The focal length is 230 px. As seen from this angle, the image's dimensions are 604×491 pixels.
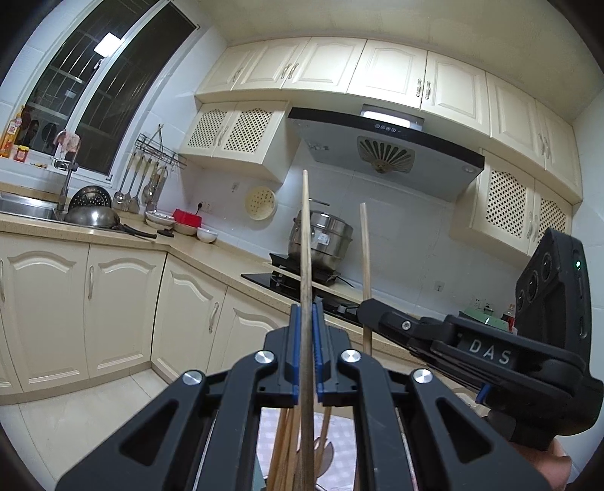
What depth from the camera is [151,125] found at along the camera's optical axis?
111.1 cm

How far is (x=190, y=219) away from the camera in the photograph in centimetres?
151.6

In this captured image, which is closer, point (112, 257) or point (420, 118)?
point (112, 257)

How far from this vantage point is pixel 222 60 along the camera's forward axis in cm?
125.2

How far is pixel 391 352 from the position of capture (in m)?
0.69

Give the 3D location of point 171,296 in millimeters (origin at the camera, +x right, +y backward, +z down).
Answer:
(-641, -980, 212)

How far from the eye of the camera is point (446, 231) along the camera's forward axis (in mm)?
1171

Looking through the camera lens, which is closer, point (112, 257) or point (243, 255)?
point (112, 257)

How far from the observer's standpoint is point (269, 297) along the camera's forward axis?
0.83m

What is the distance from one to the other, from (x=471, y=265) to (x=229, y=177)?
5.724ft

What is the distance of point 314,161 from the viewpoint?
1.44 meters

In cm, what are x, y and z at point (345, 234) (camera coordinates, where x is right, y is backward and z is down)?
(19.2, -106.1, -8.5)

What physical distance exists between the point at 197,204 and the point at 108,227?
98.9 cm

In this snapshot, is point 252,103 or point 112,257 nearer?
point 112,257

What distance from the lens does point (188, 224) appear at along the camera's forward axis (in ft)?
4.94

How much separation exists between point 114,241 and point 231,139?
92.0 centimetres

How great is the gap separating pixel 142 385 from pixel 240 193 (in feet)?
4.62

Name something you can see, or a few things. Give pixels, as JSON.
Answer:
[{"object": "chopsticks", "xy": [307, 242]}]
